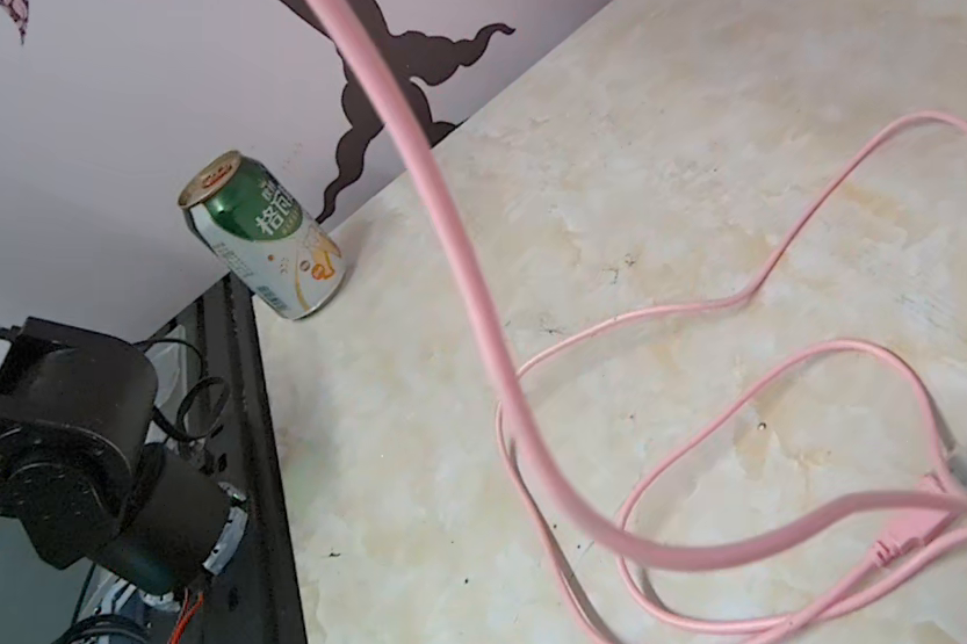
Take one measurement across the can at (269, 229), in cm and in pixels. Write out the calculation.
Actual size ≈ 6.2 cm
Opposite edges: (231, 268), (297, 202)
Size in the image = √((297 - 231)² + (268 - 202)²) = 93 px
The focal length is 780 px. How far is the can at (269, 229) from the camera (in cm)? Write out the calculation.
Depth = focal length × actual size / size in the image = 780 × 6.2 / 93 = 52.0 cm
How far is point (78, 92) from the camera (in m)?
0.617
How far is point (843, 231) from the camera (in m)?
0.386
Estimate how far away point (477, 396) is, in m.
0.441
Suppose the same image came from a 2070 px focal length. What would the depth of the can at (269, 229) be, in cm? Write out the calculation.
Depth = focal length × actual size / size in the image = 2070 × 6.2 / 93 = 138.0 cm
